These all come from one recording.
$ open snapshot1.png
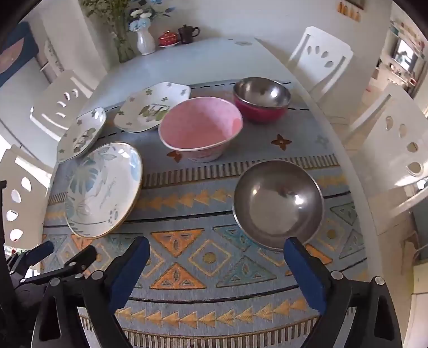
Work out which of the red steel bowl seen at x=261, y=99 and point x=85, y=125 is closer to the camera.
The red steel bowl seen at x=261, y=99
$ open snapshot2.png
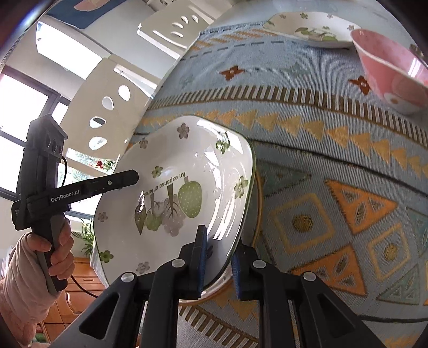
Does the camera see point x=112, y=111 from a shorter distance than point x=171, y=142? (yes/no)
No
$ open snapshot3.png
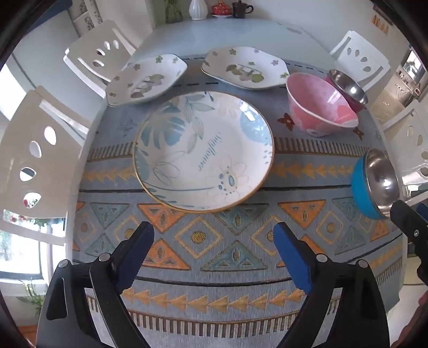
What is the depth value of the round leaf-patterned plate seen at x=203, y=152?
250 millimeters
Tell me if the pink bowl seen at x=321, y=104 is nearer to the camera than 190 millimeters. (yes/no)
No
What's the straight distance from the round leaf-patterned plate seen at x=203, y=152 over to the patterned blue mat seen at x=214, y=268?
168 millimeters
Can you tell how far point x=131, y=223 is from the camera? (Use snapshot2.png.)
187 millimeters
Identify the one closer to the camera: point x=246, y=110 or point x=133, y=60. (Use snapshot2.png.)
Point x=246, y=110
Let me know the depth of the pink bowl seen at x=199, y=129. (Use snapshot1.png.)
355 millimeters
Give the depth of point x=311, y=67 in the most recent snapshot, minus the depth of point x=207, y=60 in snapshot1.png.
-222 millimeters
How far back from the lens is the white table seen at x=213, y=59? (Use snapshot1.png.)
587 millimeters
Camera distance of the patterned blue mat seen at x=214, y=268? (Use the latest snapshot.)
198 millimeters
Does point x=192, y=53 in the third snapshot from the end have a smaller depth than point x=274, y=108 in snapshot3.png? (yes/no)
No
